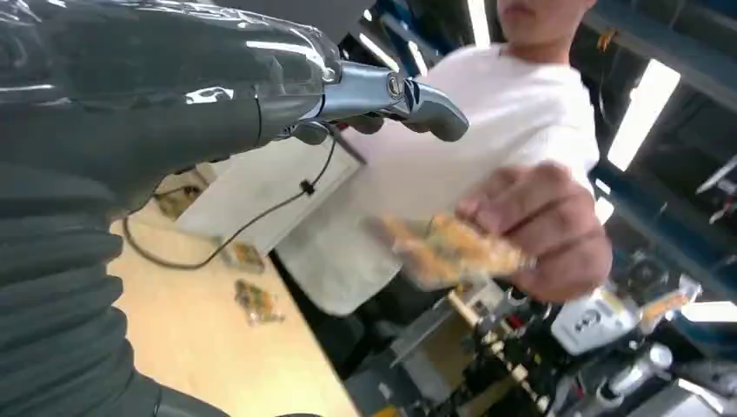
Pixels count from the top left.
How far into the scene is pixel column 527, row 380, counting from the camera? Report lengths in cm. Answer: 188.0 centimetres.
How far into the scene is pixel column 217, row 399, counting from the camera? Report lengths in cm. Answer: 38.5 centimetres.
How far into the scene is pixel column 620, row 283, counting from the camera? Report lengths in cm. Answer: 184.5 centimetres.
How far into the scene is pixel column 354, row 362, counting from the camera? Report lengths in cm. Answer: 116.6 centimetres.
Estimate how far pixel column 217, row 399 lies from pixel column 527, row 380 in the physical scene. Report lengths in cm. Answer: 189.3 centimetres.
